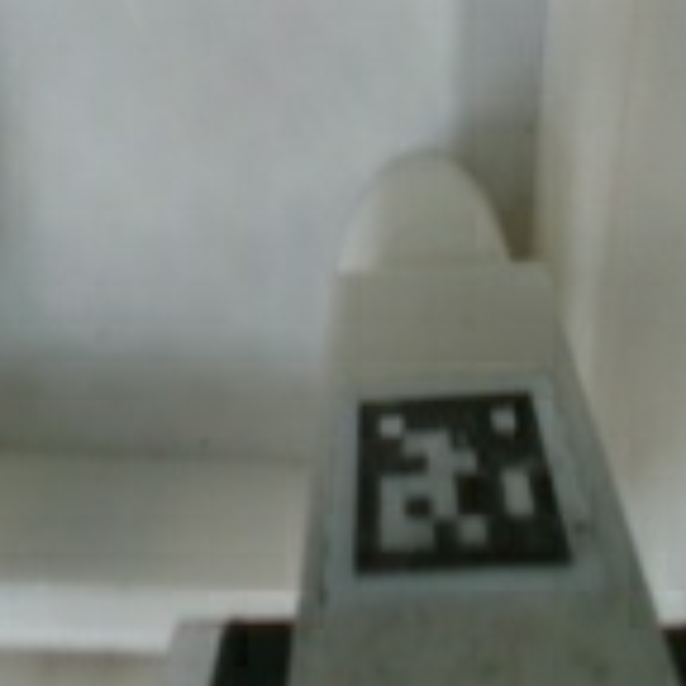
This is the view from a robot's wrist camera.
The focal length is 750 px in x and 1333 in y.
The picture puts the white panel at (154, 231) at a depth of 13.9 centimeters.
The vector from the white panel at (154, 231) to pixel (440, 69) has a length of 5.4 centimeters.
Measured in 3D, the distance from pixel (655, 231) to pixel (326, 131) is 5.7 centimeters.
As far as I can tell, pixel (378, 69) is 13.2 centimeters from the camera.
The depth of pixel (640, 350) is 11.4 centimeters.
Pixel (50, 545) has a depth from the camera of 13.5 centimeters.
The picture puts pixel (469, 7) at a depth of 13.0 centimeters.
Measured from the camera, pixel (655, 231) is 11.0 centimeters away.
